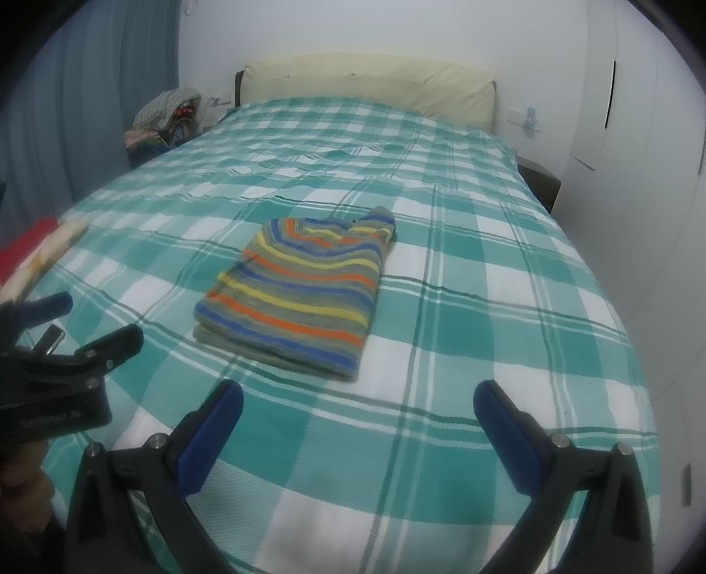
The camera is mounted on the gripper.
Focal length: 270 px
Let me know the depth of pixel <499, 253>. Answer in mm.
393mm
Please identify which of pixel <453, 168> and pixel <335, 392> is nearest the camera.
Pixel <335, 392>
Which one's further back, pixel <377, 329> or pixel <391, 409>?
Pixel <377, 329>
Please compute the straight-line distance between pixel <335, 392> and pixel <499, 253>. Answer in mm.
339mm
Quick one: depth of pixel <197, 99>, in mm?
1479mm
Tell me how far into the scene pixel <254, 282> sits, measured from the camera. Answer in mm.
301mm
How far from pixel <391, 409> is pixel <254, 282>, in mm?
204mm
